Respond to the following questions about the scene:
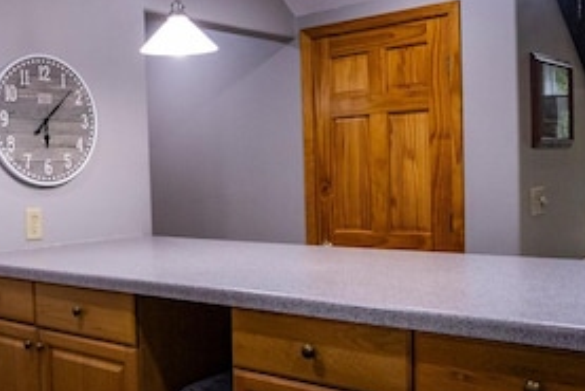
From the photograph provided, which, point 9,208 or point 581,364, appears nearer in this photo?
point 581,364

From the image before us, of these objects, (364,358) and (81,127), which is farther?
(81,127)

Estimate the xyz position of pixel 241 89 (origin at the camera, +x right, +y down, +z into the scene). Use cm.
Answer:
(-30, -60, 416)

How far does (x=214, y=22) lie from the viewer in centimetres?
346

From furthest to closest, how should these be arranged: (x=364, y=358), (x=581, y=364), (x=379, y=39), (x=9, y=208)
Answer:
(x=379, y=39)
(x=9, y=208)
(x=364, y=358)
(x=581, y=364)

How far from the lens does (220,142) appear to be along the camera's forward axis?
13.9ft

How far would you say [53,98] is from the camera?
2769mm

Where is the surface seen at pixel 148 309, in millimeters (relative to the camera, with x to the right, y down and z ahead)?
(-411, 325, 2016)

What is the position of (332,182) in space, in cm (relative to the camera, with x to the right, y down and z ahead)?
(19, -6, 392)

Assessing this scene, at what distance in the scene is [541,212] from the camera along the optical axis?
3616mm

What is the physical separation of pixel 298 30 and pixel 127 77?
120cm

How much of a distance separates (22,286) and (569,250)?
2.82 m

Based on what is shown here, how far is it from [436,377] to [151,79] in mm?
3282

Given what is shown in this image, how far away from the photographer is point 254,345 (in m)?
1.74

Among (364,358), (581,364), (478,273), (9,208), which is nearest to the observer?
(581,364)

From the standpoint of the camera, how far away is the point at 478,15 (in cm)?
341

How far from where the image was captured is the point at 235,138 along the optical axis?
4.19 meters

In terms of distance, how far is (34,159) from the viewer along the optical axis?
2.70m

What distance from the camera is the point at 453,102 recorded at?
349 centimetres

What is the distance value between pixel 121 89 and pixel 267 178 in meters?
1.25

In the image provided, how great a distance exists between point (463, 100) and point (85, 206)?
1.76m

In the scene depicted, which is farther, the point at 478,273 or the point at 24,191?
the point at 24,191

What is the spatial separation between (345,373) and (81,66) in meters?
1.85
